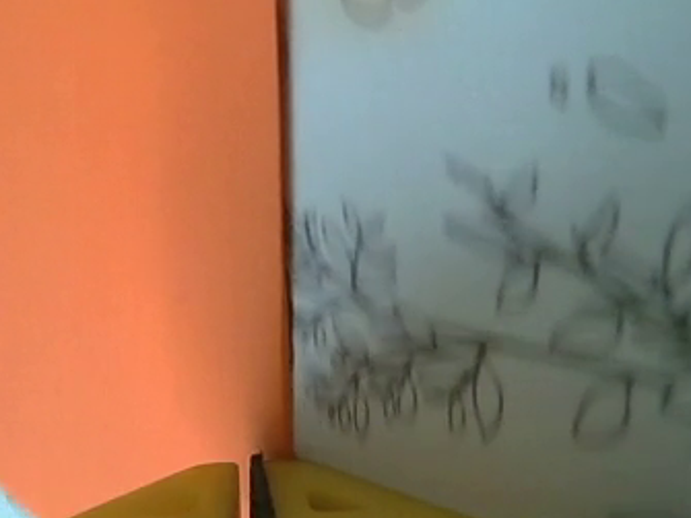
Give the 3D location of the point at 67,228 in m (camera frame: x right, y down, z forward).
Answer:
(-0.037, -0.004, 0.103)

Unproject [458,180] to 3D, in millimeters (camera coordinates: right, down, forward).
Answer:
(8, -6, 62)

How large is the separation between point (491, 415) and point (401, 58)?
3.1 cm

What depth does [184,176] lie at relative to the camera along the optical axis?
0.08 meters

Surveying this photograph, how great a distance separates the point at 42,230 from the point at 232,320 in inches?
1.47

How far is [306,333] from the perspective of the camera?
0.266 feet

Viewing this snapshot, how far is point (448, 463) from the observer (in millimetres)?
76

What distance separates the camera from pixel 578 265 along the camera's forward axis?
0.193ft

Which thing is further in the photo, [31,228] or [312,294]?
[31,228]

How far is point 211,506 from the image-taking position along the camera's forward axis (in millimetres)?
78

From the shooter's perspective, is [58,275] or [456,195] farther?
[58,275]

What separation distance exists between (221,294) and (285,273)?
0.01 meters

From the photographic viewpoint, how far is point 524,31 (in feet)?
0.18

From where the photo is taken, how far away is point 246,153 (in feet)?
0.25

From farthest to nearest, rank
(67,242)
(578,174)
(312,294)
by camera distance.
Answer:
(67,242) > (312,294) > (578,174)

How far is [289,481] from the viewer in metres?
0.08
